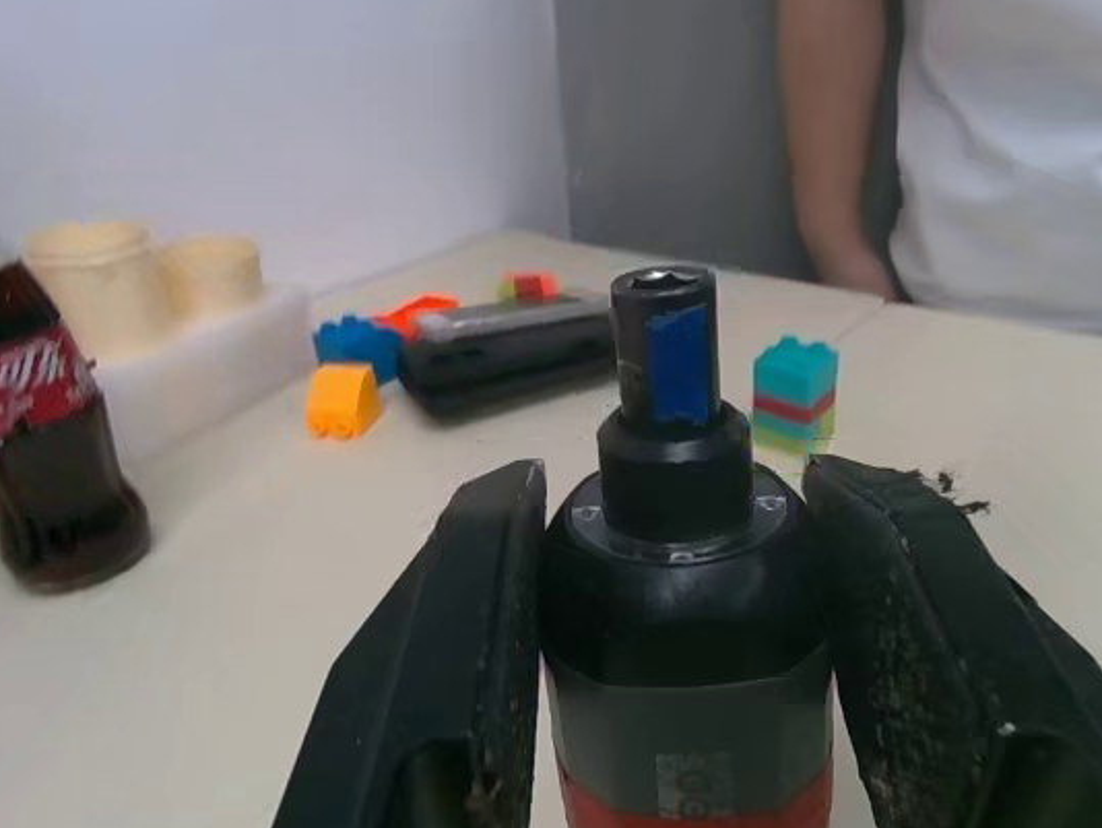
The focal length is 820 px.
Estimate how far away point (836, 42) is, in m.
0.64
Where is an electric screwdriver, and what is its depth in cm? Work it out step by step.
Location: (686, 591)
Opposite edges: (543, 584), (816, 584)
Size in pixels = 816 - 543 = 273 px
True size ≈ 2.9 cm
Depth = focal length * true size / size in pixels = 820 * 2.9 / 273 = 8.7 cm
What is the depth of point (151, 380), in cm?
44.8
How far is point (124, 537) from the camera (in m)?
0.36
